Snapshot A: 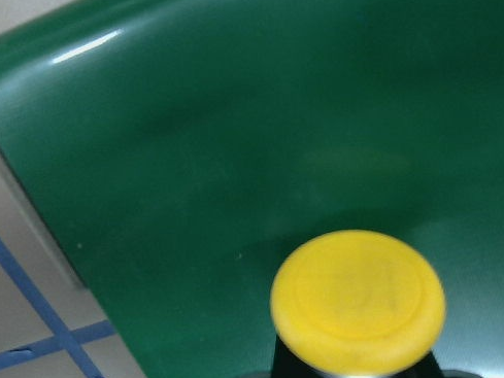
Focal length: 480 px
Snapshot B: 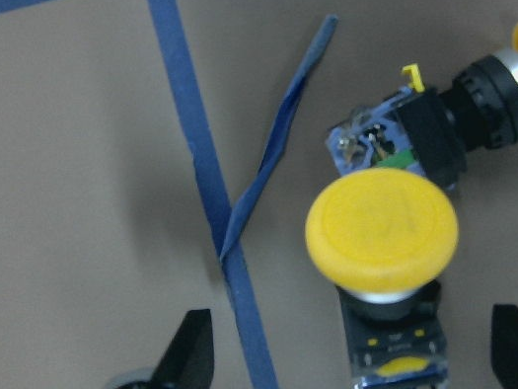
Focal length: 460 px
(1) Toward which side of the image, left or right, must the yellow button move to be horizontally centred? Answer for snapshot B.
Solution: left
